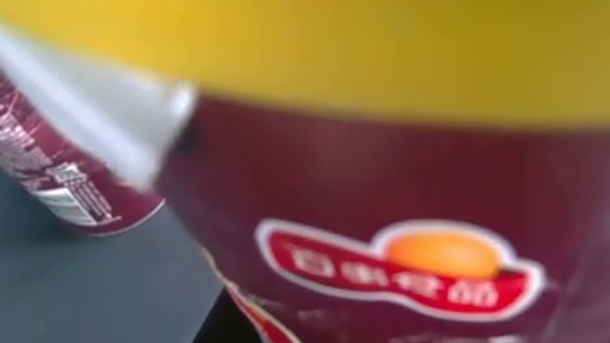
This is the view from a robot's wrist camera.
[request] What's the 3D distance pixel <89, 201> to pixel <180, 298> in cm? Return JSON.
[reply] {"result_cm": 6.4}
[request] How much distance separates the camera from pixel <20, 202> in cm? Return JSON.
[reply] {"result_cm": 31.9}
[request] what is distance of pixel <180, 298> to the camera
In cm, please. Return JSON.
[reply] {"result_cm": 28.2}
[request] Estimate the distance from the camera to pixel <42, 248>. In cm, please. Return JSON.
[reply] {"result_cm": 30.4}
